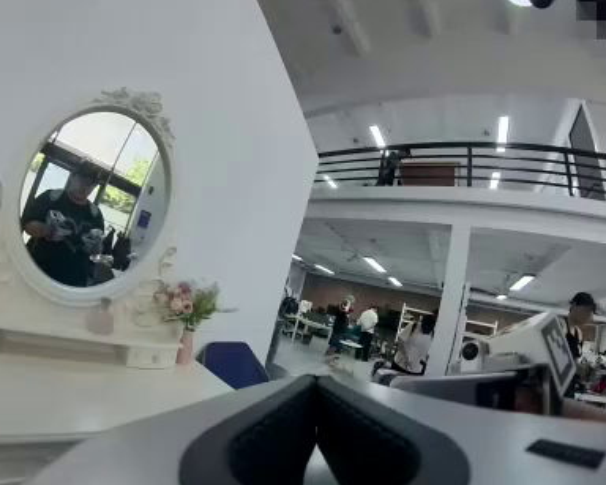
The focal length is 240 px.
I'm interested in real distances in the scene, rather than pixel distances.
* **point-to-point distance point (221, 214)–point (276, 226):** 15.3 inches
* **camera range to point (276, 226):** 52.1 inches
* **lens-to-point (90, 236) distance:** 23.8 inches
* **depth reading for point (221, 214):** 39.0 inches
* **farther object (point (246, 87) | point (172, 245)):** Point (246, 87)
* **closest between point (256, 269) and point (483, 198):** Point (256, 269)
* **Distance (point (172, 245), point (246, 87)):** 31.3 inches
